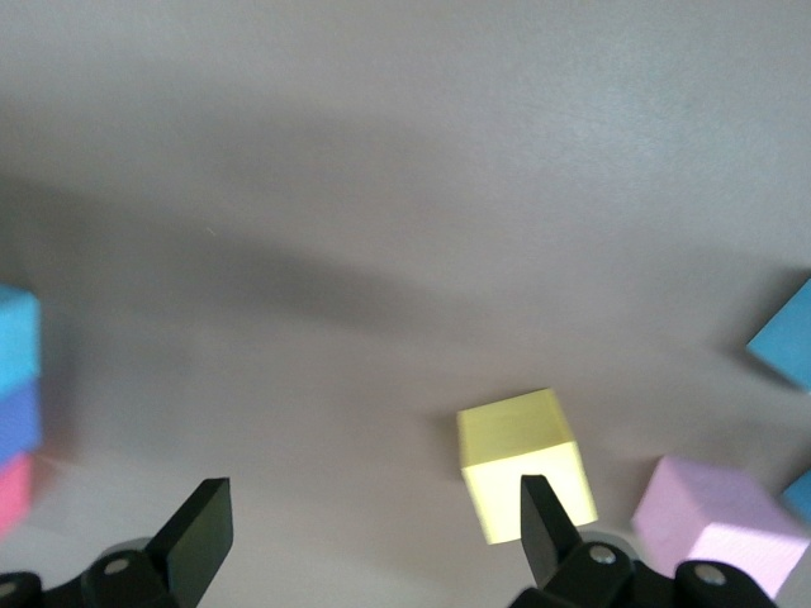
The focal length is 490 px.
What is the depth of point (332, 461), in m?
0.353
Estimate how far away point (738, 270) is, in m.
0.287
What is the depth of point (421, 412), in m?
0.335
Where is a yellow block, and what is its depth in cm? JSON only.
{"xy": [522, 462], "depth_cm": 27.1}
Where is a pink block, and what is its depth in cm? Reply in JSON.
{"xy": [715, 519], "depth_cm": 28.7}
